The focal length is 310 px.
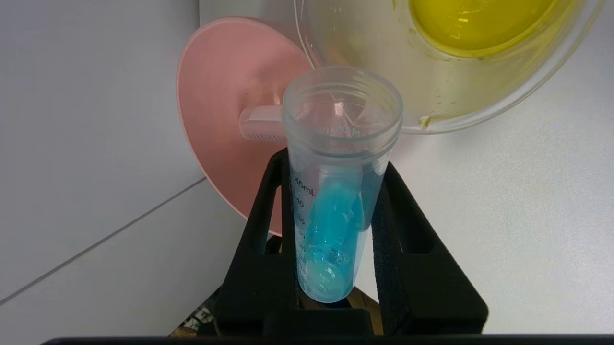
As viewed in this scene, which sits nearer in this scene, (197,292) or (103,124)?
(103,124)

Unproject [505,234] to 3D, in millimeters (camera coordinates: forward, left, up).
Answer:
(215, -141, -45)

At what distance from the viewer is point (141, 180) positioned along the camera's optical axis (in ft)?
1.064

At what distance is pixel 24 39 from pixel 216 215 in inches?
13.56

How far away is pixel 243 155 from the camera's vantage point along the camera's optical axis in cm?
26.8

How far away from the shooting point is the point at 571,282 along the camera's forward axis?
8.06 inches

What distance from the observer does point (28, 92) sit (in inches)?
7.94

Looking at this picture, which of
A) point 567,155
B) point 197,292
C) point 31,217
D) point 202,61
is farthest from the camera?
point 197,292

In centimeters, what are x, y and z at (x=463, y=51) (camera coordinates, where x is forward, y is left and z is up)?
(17.3, -9.0, 6.7)

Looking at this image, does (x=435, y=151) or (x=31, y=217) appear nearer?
(x=435, y=151)

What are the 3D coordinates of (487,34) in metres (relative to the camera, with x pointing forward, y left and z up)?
(0.163, -0.098, 0.072)

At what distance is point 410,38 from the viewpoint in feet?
0.602

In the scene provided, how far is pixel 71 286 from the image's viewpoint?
0.314 metres

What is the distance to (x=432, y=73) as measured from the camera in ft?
0.622

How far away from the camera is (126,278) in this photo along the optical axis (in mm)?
381

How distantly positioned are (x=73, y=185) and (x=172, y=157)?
0.337 feet

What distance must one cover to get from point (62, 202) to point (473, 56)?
32.6cm

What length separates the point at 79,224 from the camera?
0.943 ft

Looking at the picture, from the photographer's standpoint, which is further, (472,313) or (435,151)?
(435,151)

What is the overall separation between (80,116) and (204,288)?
44.7 cm

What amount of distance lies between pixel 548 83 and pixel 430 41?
6.5cm

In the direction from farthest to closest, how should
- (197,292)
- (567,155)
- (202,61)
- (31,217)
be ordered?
(197,292) > (31,217) > (202,61) > (567,155)

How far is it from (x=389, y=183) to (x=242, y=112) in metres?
0.169
